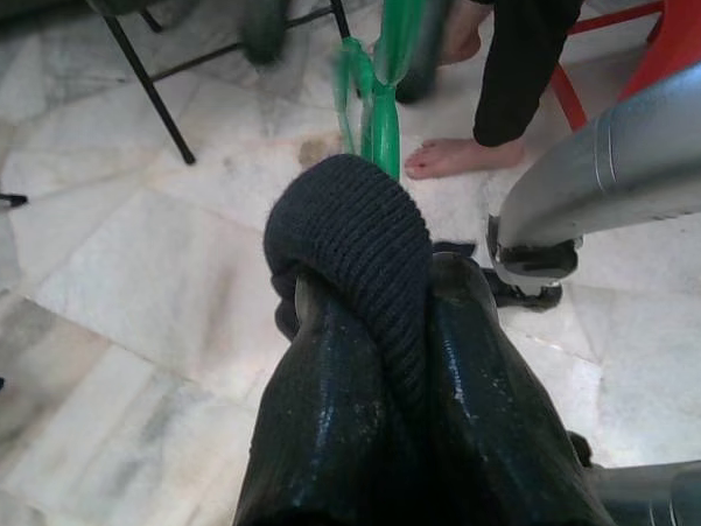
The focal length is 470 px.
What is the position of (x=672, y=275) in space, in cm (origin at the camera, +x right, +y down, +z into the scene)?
(58.5, 2.3, 84.4)

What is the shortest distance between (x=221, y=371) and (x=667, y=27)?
850 mm

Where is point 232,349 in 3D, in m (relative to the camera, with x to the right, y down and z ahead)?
(-0.216, 0.159, 0.861)

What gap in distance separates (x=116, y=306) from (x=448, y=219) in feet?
2.228

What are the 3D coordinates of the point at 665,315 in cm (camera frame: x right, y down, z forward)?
(55.8, 9.3, 82.3)

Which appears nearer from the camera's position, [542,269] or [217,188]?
[542,269]

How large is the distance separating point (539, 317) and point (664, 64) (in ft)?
1.439

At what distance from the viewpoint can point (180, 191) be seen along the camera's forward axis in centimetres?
98.5

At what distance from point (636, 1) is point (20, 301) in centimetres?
147.4

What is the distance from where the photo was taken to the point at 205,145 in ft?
3.338

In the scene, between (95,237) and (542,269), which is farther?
(95,237)

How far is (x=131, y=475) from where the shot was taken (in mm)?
811

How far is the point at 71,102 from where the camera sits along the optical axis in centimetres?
109.9

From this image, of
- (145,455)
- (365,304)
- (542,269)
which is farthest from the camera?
(145,455)

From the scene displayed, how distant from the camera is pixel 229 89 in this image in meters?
1.060

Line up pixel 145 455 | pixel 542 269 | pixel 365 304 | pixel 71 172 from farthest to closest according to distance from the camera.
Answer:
pixel 71 172 > pixel 145 455 > pixel 542 269 > pixel 365 304

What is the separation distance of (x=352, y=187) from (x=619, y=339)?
89.4cm

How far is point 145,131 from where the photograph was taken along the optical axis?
104.5 cm

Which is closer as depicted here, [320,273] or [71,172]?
[320,273]

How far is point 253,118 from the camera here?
1.028 meters

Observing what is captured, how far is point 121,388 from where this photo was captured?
0.865 meters

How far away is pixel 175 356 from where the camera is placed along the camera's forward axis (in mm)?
871

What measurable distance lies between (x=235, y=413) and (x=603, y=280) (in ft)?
2.319
